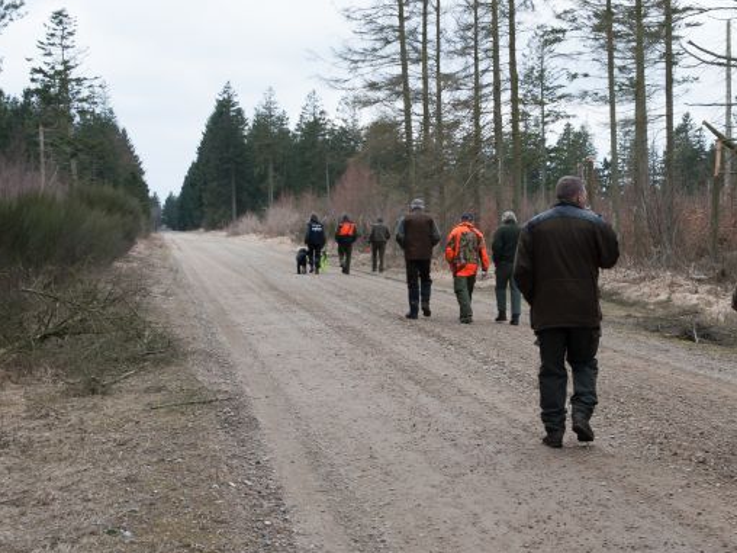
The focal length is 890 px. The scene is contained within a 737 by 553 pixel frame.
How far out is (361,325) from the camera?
14.2 metres

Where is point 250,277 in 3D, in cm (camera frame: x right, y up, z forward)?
(-328, -5, 2543)

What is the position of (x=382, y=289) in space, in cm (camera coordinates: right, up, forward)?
(35, -32, 2140)

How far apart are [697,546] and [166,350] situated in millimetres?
8203

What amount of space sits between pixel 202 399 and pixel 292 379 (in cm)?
129

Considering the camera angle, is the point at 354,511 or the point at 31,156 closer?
the point at 354,511

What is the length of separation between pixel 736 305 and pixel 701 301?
10709mm

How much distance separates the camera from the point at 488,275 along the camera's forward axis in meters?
24.5

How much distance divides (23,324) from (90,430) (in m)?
4.89

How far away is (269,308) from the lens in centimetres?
1698

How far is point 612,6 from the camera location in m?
28.9

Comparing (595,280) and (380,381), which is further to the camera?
(380,381)

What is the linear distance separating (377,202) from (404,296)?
90.7ft

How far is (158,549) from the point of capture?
504cm

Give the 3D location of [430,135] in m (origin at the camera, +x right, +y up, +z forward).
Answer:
(2.34, 5.25, 33.67)

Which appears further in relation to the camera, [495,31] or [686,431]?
[495,31]

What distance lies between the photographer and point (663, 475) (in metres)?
5.99

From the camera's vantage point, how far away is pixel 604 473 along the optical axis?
20.0ft

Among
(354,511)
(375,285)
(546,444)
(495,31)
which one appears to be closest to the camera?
(354,511)

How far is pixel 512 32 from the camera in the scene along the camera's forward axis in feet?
91.9

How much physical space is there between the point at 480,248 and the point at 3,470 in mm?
9653

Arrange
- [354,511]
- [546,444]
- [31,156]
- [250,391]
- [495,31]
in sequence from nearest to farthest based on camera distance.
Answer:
[354,511], [546,444], [250,391], [495,31], [31,156]

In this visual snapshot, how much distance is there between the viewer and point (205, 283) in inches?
926
